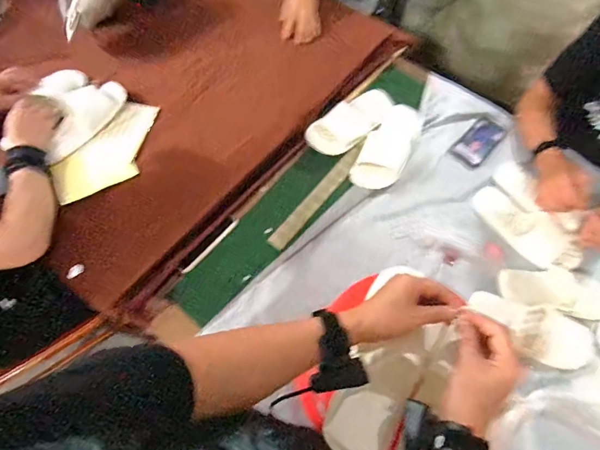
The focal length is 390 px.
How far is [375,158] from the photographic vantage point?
3.145ft

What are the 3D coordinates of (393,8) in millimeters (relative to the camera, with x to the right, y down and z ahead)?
(377, -866, 1576)

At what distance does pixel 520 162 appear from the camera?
3.142ft

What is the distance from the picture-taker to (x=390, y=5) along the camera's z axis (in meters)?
1.565

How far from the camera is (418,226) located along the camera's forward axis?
89.4 centimetres

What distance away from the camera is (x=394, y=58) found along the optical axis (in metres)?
1.120

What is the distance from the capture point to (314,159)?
0.963m

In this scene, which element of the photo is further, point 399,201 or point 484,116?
point 484,116

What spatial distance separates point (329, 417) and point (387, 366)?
0.324ft

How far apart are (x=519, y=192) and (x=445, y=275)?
29.5cm

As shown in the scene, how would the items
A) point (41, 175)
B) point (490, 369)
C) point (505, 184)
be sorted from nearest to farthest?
point (490, 369) < point (41, 175) < point (505, 184)

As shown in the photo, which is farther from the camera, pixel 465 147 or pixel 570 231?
pixel 465 147

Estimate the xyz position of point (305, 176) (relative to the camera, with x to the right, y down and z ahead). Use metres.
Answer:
(0.013, -0.118, 0.961)

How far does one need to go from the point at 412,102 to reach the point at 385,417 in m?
0.793

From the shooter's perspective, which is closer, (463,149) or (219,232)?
(219,232)

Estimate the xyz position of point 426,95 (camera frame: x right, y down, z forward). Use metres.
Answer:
(0.329, -0.338, 1.026)

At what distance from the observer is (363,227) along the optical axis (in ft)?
2.902

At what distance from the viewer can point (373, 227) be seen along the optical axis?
88.4cm

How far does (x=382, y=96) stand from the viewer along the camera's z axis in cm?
103.0

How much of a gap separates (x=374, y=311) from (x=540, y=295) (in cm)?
56.6

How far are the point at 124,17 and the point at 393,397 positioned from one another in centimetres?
104.8

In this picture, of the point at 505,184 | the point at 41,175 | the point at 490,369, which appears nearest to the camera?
the point at 490,369

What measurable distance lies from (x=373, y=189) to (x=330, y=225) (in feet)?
0.445
